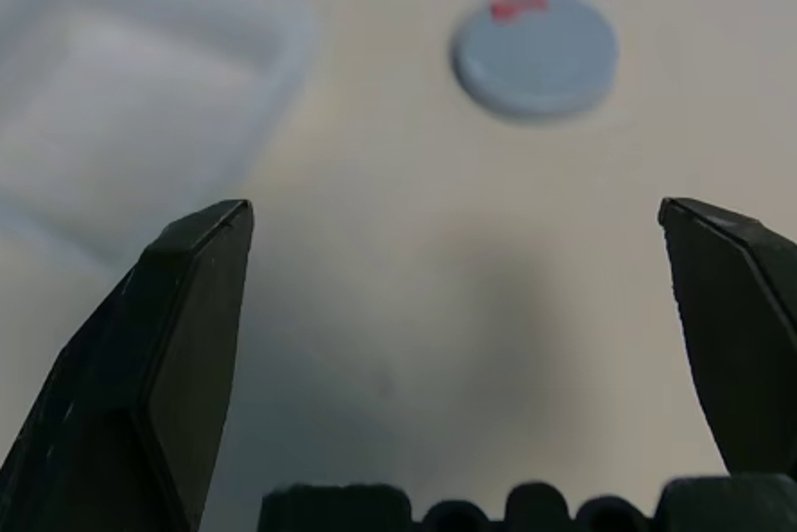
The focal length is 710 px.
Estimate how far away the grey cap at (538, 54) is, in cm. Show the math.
Real size ≈ 5.4 cm
Edge pixels: (453, 54), (618, 54)
Size in pixels = 618 - 453 = 165 px
Depth = focal length * real size / size in pixels = 710 * 5.4 / 165 = 23.2 cm
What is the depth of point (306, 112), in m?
0.236
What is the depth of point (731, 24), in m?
0.238
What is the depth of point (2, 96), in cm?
25.4
